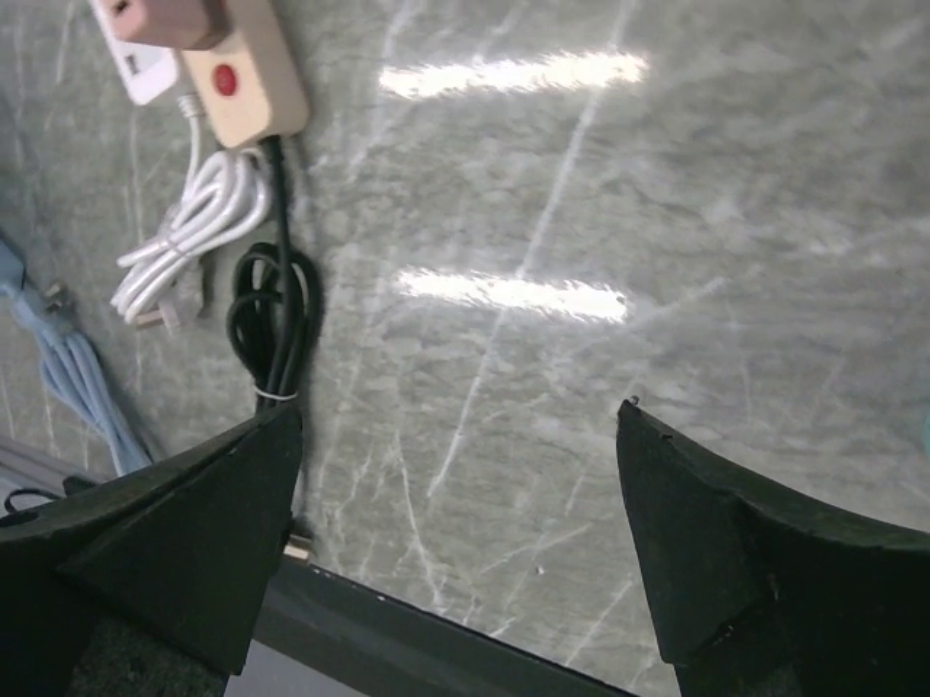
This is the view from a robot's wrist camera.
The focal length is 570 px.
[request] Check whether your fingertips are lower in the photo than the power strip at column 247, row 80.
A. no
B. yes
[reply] B.
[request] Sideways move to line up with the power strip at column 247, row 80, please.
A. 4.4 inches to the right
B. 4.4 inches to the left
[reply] B.
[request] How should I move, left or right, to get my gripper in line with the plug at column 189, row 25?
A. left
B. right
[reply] A.
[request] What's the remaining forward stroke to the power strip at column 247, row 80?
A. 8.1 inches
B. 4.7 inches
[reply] A.
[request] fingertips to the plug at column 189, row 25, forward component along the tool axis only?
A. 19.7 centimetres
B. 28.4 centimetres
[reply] A.
